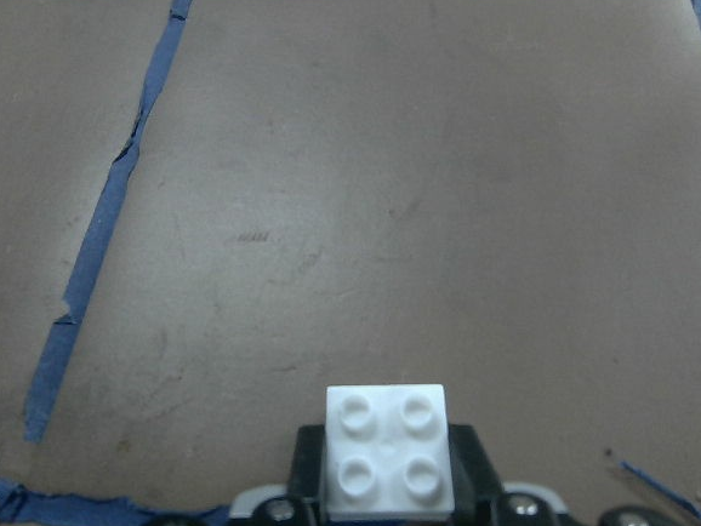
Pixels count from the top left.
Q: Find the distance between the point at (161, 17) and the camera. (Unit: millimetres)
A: 268 millimetres.
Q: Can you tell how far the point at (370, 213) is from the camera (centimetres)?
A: 20.6 centimetres.
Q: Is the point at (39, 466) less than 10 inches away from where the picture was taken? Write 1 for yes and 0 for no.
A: 1
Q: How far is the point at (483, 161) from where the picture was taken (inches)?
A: 8.5 inches.
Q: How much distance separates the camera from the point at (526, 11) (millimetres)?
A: 254 millimetres.
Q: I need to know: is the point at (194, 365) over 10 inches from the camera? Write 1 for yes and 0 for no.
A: 0
